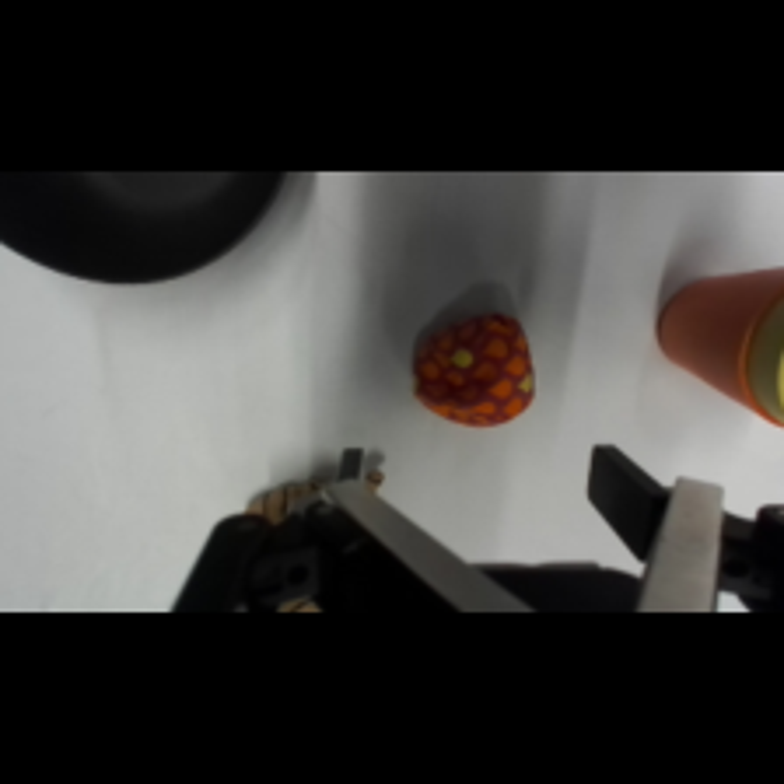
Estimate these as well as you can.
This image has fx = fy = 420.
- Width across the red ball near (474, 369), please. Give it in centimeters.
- about 6.6cm
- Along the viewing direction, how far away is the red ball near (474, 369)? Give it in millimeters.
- about 237mm
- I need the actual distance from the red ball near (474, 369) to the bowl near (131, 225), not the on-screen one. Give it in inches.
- about 8.3in
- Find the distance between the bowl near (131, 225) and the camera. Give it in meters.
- about 0.241m
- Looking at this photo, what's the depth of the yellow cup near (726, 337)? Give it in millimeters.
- about 212mm
